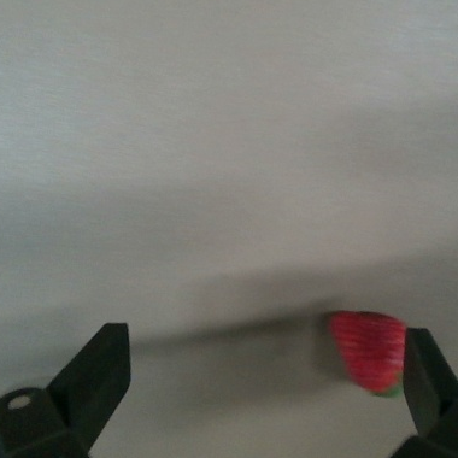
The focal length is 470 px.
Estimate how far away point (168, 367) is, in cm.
20.3
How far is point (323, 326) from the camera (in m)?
0.20
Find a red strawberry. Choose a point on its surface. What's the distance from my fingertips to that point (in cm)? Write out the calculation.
Where the fingertips would meet: at (267, 354), depth ≈ 16.4 cm
Red strawberry: at (369, 338), depth ≈ 18.4 cm
Ahead = object depth - fingertip depth = 18.4 - 16.4 = 2.0 cm
Right of the fingertips ≈ 3.9 cm
Down from the fingertips ≈ 0.1 cm
Total distance = sqrt(ahead^2 + right^2 + down^2) = sqrt(2.0^2 + 3.9^2 + 0.1^2) = 4.4 cm
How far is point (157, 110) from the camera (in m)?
0.19
